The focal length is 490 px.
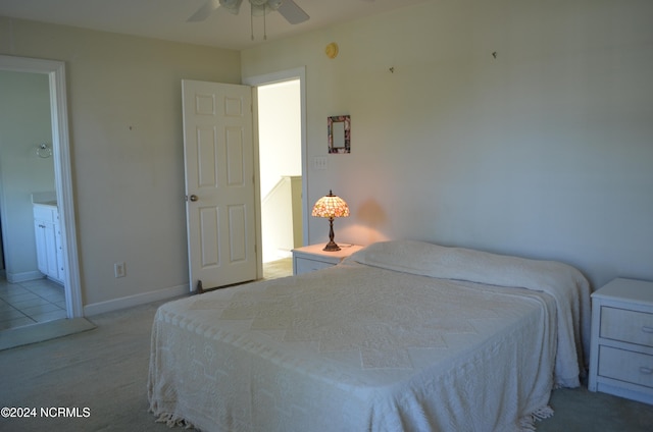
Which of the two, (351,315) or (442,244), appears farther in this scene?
(442,244)

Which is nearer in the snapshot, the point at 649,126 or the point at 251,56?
the point at 649,126

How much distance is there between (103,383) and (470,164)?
262 cm

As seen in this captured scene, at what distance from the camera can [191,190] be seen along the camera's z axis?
446 centimetres

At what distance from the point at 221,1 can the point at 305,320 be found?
1601 millimetres

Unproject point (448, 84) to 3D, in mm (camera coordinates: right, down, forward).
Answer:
(828, -897, 3350)

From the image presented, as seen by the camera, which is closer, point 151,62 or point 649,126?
point 649,126

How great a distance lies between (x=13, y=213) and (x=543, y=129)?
5.09 meters

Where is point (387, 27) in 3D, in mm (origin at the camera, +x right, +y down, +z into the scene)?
(452, -1409, 3674)

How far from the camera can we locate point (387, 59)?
3701mm

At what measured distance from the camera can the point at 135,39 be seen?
13.7ft

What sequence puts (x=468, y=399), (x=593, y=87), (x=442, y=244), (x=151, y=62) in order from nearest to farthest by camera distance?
(x=468, y=399)
(x=593, y=87)
(x=442, y=244)
(x=151, y=62)

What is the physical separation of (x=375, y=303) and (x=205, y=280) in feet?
8.48

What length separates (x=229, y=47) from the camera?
4711mm

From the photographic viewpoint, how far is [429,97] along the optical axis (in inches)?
136

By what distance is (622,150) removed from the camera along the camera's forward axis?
8.80 feet

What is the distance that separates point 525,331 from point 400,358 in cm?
79

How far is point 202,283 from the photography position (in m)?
4.57

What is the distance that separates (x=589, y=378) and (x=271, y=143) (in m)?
5.05

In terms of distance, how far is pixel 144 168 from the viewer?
4.31 m

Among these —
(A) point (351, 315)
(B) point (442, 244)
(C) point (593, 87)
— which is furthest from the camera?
(B) point (442, 244)

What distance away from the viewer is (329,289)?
2.64m

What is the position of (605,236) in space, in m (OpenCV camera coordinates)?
(1.57, 0.12, 2.77)
